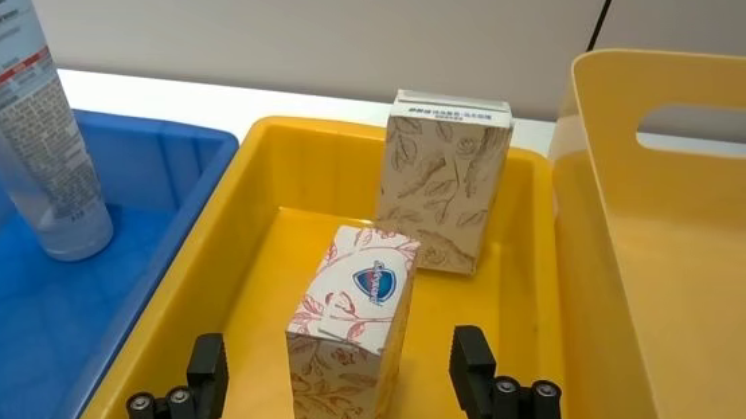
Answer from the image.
- What does the beige swirl-patterned carton seen at x=445, y=148 measure across? I need it in cm. Use a full sentence.
- The width across the beige swirl-patterned carton seen at x=445, y=148 works out to 6.1 cm.
- Which is the far one, the small yellow tray seen at x=303, y=175 or the beige swirl-patterned carton seen at x=445, y=148? Use a full sentence.
- As for the small yellow tray seen at x=303, y=175 and the beige swirl-patterned carton seen at x=445, y=148, the farther away is the small yellow tray.
- What does the beige swirl-patterned carton seen at x=445, y=148 measure lengthwise? I need it in cm. Use a full sentence.
- The span of the beige swirl-patterned carton seen at x=445, y=148 along its longest direction is 10.2 cm.
